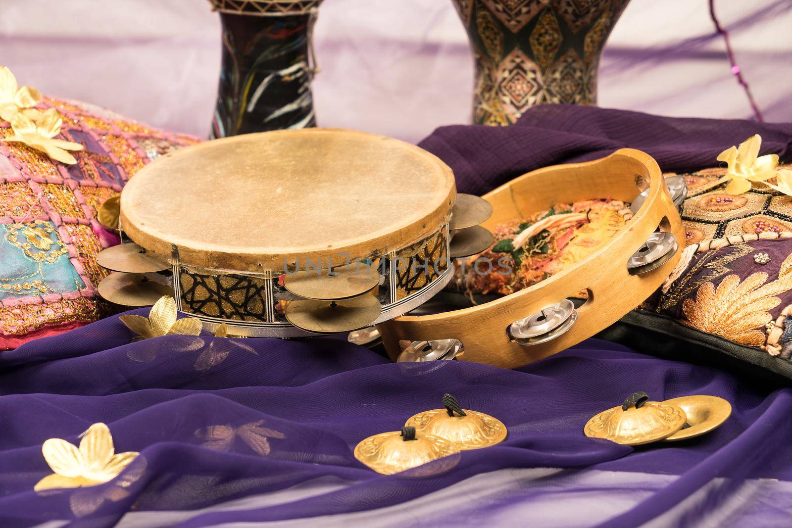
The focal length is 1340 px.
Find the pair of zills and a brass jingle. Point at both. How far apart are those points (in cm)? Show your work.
Pair of zills: at (431, 439), depth ~ 75.3 cm
Brass jingle: at (402, 451), depth ~ 74.1 cm
Difference across the image ~ 1.7 cm
Depth difference = 75.3 - 74.1 = 1.2 cm
Total distance = sqrt(difference across the image**2 + depth difference**2) = sqrt(1.7**2 + 1.2**2) = 2.1 cm
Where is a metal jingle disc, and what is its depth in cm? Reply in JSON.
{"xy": [332, 282], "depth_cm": 79.3}
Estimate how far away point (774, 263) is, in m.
0.840
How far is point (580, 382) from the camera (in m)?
0.839
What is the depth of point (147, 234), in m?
0.820
